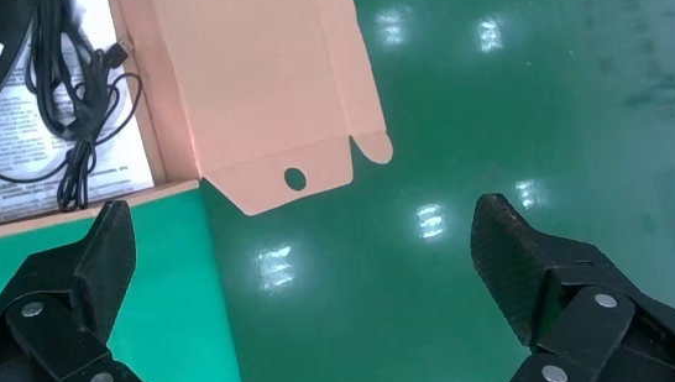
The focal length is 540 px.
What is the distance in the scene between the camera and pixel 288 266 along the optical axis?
0.53 m

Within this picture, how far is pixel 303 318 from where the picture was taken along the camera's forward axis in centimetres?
53.8

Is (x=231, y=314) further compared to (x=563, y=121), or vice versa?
(x=563, y=121)

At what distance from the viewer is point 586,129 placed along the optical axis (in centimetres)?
94.2

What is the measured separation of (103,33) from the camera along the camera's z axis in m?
0.45

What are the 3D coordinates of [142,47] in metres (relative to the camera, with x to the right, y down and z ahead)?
(-0.171, -0.126, 0.453)

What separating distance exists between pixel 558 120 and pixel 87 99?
0.71 metres

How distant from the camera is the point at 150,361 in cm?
43.6

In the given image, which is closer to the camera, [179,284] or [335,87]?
[179,284]

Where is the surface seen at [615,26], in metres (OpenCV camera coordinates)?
(0.517, -0.311, 1.082)

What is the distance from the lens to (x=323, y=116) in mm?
543

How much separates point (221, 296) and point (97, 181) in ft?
0.50

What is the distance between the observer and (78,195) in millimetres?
413

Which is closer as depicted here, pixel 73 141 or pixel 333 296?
pixel 73 141

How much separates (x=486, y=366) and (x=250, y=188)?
419 millimetres

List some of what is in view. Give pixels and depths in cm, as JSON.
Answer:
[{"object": "box floor", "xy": [3, 142], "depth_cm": 38.4}]

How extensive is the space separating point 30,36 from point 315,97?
26.4 cm

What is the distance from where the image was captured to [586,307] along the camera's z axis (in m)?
0.10
